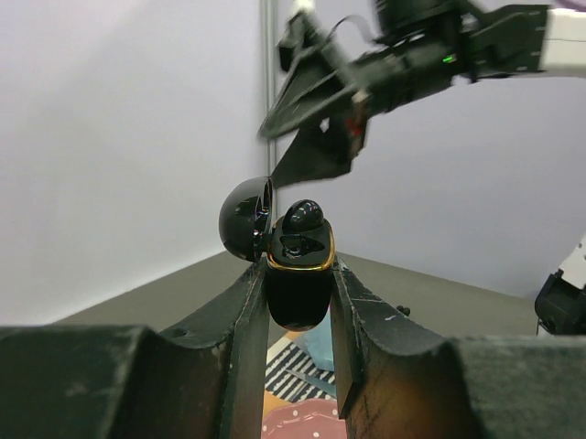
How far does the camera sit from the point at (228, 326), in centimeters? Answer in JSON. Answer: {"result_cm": 8.1}
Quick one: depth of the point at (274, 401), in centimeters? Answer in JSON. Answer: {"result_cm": 45.6}
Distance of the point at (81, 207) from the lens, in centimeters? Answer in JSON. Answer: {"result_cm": 67.3}
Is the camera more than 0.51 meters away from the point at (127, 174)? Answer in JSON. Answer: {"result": true}
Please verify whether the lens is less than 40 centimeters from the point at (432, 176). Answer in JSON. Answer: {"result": false}
